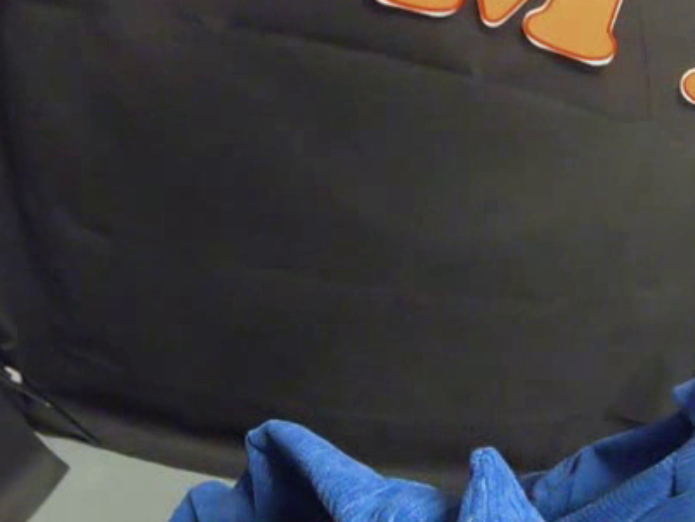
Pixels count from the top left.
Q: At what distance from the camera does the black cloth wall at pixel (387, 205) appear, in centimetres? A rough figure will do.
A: 75
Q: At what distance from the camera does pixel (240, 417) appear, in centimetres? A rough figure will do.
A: 99
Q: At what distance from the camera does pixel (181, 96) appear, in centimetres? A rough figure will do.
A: 65
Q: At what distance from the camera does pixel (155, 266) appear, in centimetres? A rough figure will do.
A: 79
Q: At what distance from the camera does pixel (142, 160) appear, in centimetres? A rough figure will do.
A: 70
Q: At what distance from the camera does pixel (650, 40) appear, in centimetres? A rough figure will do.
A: 61
